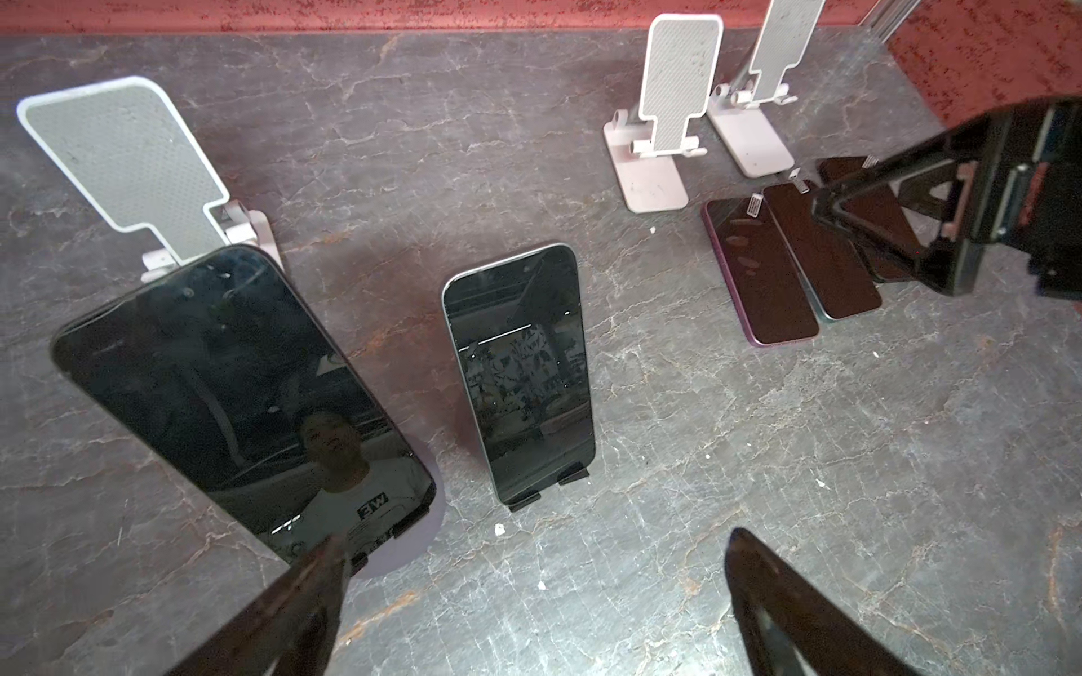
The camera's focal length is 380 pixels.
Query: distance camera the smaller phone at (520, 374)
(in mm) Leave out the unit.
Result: 203
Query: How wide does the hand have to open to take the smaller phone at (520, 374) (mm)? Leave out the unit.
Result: 69
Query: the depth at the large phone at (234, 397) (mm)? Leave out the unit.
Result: 149
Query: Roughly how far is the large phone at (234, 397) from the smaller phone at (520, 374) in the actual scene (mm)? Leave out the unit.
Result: 123
